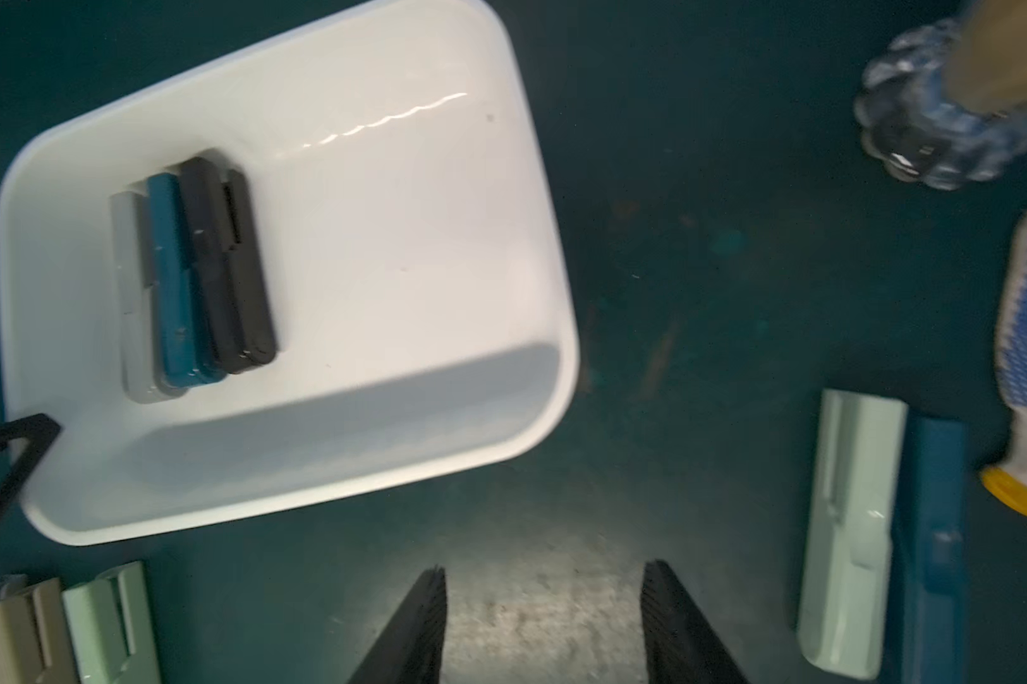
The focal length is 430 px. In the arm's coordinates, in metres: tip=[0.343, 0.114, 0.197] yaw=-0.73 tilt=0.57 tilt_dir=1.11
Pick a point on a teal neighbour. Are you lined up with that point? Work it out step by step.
Teal neighbour: at (931, 561)
Spot straight below the gripper: (580, 474)
Gap right in the picture: about 0.175 m
Gap up in the picture: about -0.030 m
Picture right, in the arm's axes = (cos(yaw), sin(yaw)) = (cos(-0.73), sin(-0.73)) = (0.745, -0.667)
Picture up, in the arm's axes = (-sin(yaw), cos(yaw)) = (0.667, 0.745)
Move = gap right * picture right + gap up * picture up = 0.175 * (0.745, -0.667) + (-0.030) * (0.667, 0.745) = (0.110, -0.139) m
New position = tip + move = (0.343, 0.114) + (0.110, -0.139) = (0.453, -0.025) m
Distance to move = sqrt(0.110^2 + (-0.139)^2) = 0.177 m
Lined up (within 0.02 m)? 0.177 >= 0.02, so no
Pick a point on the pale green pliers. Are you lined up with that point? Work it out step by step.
Pale green pliers: at (849, 535)
Spot straight below the gripper: (580, 474)
Gap right in the picture: about 0.140 m
Gap up in the picture: about -0.020 m
Picture right, in the arm's axes = (cos(yaw), sin(yaw)) = (cos(-0.73), sin(-0.73)) = (0.745, -0.667)
Picture up, in the arm's axes = (-sin(yaw), cos(yaw)) = (0.667, 0.745)
Move = gap right * picture right + gap up * picture up = 0.140 * (0.745, -0.667) + (-0.020) * (0.667, 0.745) = (0.091, -0.108) m
New position = tip + move = (0.343, 0.114) + (0.091, -0.108) = (0.434, 0.006) m
Distance to move = sqrt(0.091^2 + (-0.108)^2) = 0.141 m
Lined up (within 0.02 m)? 0.141 >= 0.02, so no
